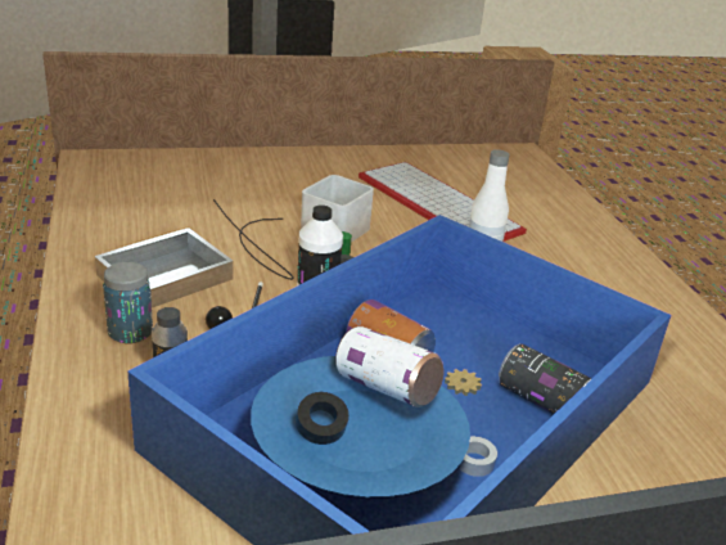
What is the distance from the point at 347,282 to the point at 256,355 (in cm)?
18.1

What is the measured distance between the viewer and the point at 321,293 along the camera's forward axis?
113.9cm

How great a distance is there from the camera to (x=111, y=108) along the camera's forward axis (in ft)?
5.592

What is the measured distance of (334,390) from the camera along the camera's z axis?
101.4cm

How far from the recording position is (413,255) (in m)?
1.291

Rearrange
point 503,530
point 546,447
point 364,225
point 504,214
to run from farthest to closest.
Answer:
point 364,225
point 504,214
point 546,447
point 503,530

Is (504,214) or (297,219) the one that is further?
(297,219)

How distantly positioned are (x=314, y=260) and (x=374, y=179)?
0.467 metres

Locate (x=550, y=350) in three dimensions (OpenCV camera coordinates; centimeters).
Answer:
(28.5, 11.8, 123.0)

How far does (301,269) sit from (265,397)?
36.3 centimetres

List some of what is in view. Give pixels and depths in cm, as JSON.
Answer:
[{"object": "can", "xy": [389, 366], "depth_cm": 94.5}, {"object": "jar", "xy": [127, 302], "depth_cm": 112.7}]

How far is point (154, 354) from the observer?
3.585 feet

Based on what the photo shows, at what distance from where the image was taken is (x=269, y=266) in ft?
4.537

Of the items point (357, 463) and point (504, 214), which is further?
point (504, 214)

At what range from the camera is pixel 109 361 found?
44.50 inches

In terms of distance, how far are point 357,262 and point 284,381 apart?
0.247 meters

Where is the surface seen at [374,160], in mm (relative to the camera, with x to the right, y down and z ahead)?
(26, -249, 1816)

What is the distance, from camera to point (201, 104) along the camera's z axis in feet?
5.727
